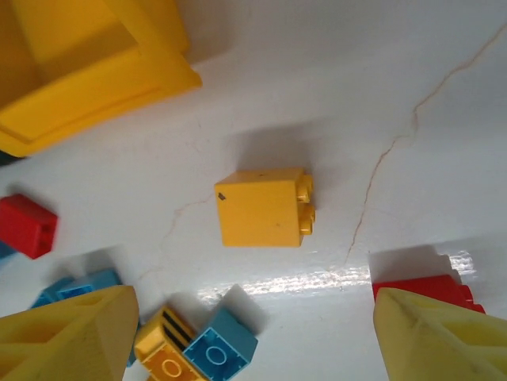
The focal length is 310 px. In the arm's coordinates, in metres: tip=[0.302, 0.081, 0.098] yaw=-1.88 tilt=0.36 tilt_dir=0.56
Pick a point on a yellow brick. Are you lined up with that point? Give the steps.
Yellow brick: pixel (261, 208)
Where the gripper would land: (286, 239)
Offset right in the picture: about -0.012 m
Offset up in the picture: about 0.013 m
Picture right, in the arm's axes = (cos(yaw), sin(yaw)) = (cos(-1.88), sin(-1.88)) = (-0.304, -0.953)
Picture up, in the arm's axes = (-sin(yaw), cos(yaw)) = (0.953, -0.304)
Move = offset right * picture right + offset up * picture up = -0.012 * (-0.304, -0.953) + 0.013 * (0.953, -0.304) = (0.016, 0.007) m
New position = tip + move = (0.302, 0.081) + (0.016, 0.007) = (0.318, 0.088) m
Distance to move = sqrt(0.016^2 + 0.007^2) = 0.017 m
Lined up (within 0.02 m)? 0.017 < 0.02, so yes
